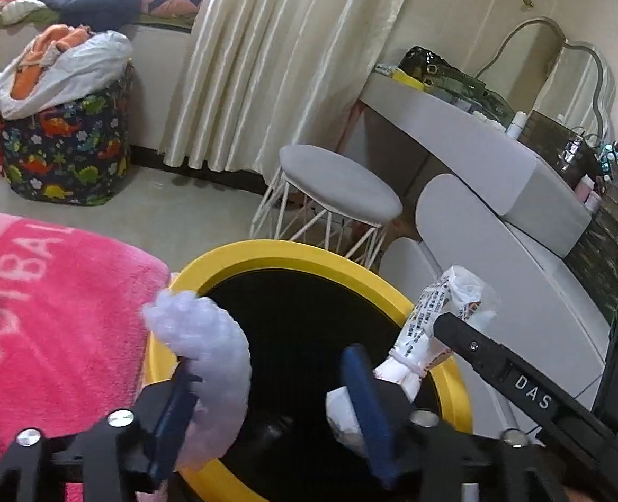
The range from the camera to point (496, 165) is 21.9 in.
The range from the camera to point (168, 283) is 11.3 in.
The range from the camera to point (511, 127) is 31.2 in.
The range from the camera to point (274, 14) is 37.1 in.
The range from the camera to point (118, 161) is 40.3 in.
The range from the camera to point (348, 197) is 29.3 in.
